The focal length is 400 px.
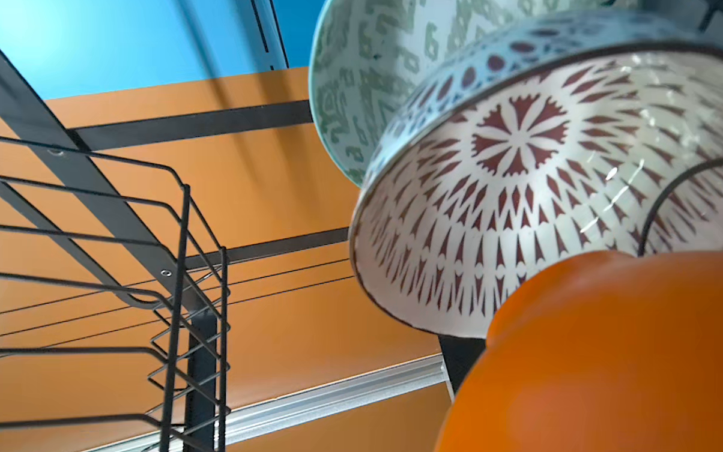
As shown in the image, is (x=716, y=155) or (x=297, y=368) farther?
(x=297, y=368)

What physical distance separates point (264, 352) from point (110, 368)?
19.0 cm

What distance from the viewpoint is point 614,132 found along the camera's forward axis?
0.124 metres

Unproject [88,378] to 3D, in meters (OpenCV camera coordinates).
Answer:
(-0.355, 0.195, 0.598)

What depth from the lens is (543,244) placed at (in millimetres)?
150

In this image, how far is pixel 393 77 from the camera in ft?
0.615

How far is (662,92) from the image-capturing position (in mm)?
103

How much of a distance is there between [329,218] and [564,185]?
32.9cm

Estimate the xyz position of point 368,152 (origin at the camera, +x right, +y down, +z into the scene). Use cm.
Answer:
(0.5, -2.9, 17.7)

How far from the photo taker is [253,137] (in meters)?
0.368

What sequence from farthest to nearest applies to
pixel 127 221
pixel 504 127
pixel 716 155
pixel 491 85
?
1. pixel 127 221
2. pixel 504 127
3. pixel 716 155
4. pixel 491 85

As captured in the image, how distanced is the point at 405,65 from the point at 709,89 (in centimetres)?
12.4

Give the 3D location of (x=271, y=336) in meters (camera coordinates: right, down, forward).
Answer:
(-0.125, 0.154, 0.612)

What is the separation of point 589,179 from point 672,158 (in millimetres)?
28

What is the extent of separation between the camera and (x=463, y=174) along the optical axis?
0.143 meters

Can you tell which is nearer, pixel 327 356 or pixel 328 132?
pixel 328 132

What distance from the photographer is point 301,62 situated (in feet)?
1.072

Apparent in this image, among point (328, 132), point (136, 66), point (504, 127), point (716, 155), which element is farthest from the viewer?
point (136, 66)

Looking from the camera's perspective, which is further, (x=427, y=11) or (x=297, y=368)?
(x=297, y=368)

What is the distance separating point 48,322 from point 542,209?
547 millimetres

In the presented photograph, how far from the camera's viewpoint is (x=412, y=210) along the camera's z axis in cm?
13.6

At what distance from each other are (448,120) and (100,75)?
1.034 ft

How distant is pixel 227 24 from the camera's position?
30.2 cm
